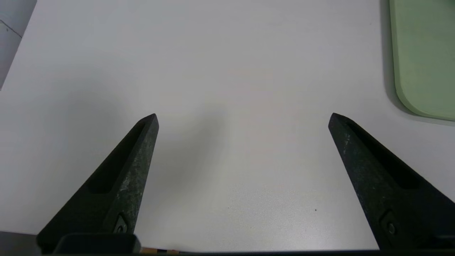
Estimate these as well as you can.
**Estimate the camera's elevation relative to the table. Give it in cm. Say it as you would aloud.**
Twenty-four centimetres.

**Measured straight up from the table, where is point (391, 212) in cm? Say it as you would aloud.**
Sixteen centimetres.

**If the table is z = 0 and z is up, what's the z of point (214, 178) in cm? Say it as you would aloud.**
Zero centimetres.

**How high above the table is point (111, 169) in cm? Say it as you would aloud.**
Fifteen centimetres.

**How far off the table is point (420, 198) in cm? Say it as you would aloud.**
Seventeen centimetres.

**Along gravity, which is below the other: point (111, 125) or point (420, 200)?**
Point (111, 125).

